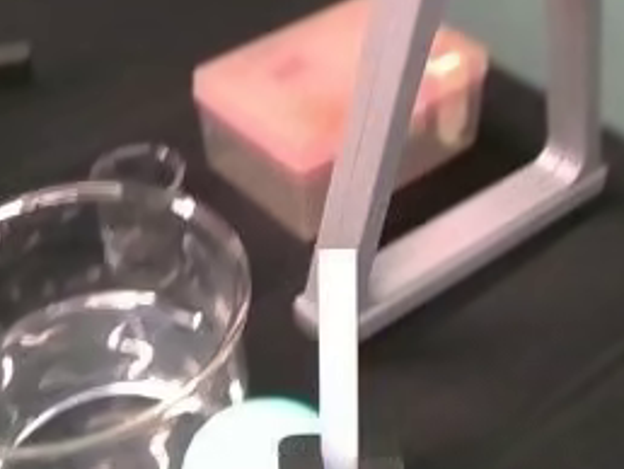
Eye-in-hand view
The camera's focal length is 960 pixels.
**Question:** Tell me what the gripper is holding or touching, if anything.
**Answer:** It isn't clear from this view whether the gripper is holding or touching anything.

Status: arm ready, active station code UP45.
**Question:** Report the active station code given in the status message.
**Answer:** The active station code is UP45.

**Question:** Can you tell me which is farther away, the spot at (97, 436) or the spot at (105, 313)?
**Answer:** the spot at (105, 313)

**Question:** Compute the depth difference, the spot at (438, 213) minus the spot at (66, 320). Roughly is fine.
**Answer:** 6 inches

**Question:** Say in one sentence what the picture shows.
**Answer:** The picture shows clear glassware, a box with a pinkish-orange lid and a grey angular frame on a dark surface.

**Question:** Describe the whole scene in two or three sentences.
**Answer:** A clear glass vessel and a smaller clear glass container sit at the left of a dark surface, with a box with a pinkish-orange lid behind them. A grey metal-looking frame stands on the right, partly in front of the box. At the bottom are a bright white strip, a pale teal rounded object and a small dark shape.

**Question:** How do the spot at (230, 317) and the point near (337, 426) compare, which is closer to the camera?
**Answer:** the point near (337, 426)

